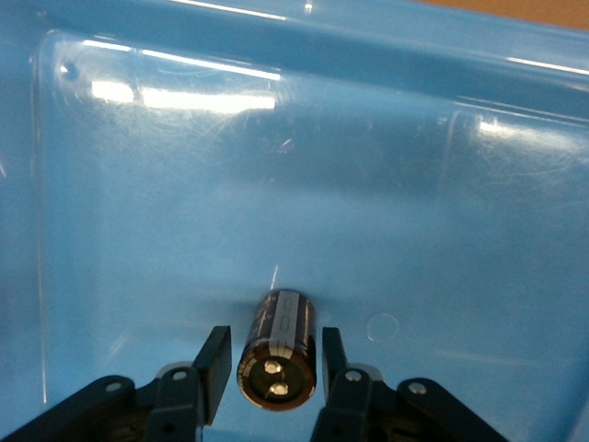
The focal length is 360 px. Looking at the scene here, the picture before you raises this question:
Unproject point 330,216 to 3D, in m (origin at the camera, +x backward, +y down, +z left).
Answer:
(-0.164, -0.004, -0.015)

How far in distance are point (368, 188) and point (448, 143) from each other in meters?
0.04

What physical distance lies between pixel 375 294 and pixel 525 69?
0.359 ft

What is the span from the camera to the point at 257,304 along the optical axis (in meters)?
0.18

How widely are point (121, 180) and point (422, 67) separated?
0.14m

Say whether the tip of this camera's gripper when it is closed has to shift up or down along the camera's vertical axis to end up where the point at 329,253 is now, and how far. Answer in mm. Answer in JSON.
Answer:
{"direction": "up", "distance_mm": 49}

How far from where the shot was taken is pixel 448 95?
146mm

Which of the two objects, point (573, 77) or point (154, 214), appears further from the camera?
point (154, 214)

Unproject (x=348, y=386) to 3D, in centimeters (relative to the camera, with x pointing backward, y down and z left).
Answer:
(-11.2, 5.1, -1.6)

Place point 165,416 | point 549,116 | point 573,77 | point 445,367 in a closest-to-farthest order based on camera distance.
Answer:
1. point 165,416
2. point 573,77
3. point 549,116
4. point 445,367

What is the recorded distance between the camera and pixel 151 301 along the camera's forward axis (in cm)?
18.0

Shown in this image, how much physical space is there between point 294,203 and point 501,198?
3.66 inches

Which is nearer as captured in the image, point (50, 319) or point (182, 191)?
point (182, 191)

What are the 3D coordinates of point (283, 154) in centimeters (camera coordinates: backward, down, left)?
(-15.7, -3.1, 0.6)

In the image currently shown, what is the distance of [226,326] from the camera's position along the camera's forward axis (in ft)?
0.55

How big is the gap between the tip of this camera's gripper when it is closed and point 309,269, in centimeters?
4.5

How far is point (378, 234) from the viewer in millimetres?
166

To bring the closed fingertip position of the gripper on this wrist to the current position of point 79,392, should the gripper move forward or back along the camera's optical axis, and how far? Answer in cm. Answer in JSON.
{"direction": "back", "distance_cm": 5.8}

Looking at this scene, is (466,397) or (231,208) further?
(466,397)

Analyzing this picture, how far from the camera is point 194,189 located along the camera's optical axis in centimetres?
16.3

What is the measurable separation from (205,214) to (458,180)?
11.6 centimetres

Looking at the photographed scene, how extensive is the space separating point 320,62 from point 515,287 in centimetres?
13.8

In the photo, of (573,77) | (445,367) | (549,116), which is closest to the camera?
(573,77)

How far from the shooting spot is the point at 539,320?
174mm

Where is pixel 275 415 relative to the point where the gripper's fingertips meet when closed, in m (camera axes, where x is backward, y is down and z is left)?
(-0.032, 0.043, 0.002)

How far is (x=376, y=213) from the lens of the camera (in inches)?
6.42

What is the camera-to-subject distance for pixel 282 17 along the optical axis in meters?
0.12
